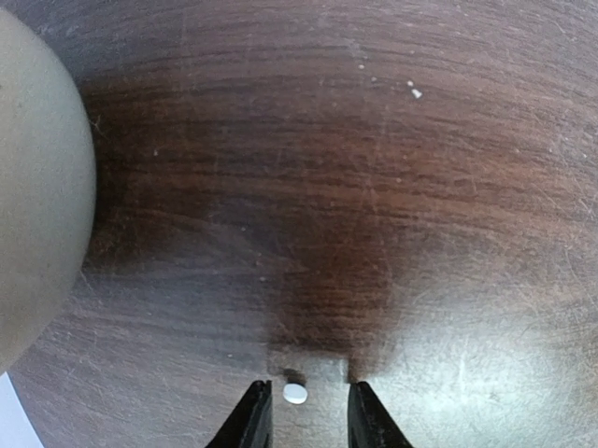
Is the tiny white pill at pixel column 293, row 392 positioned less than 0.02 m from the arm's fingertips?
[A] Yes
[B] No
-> A
